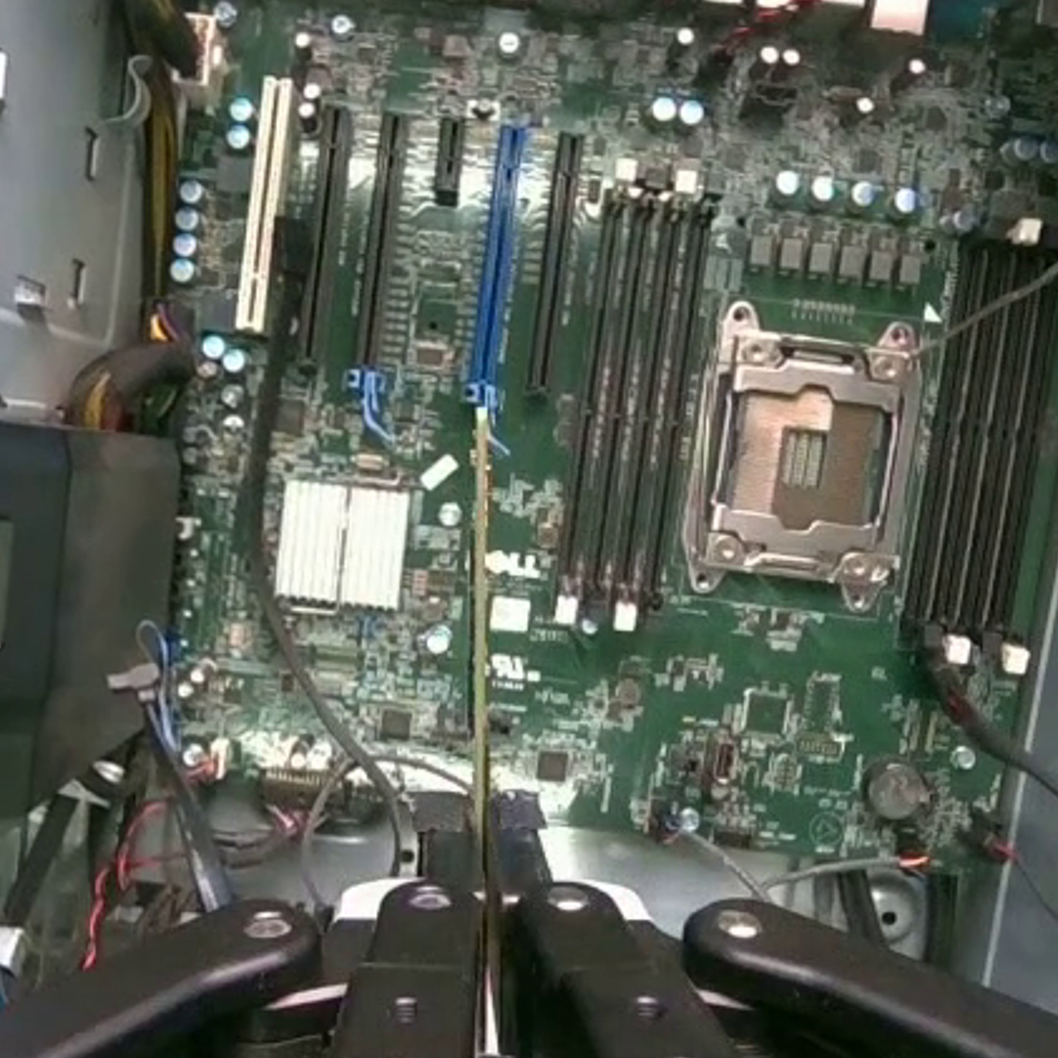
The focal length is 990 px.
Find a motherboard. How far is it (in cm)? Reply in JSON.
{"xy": [692, 247], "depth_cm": 34.4}
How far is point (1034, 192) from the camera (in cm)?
34.3
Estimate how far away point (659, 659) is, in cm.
35.8
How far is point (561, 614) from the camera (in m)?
0.340
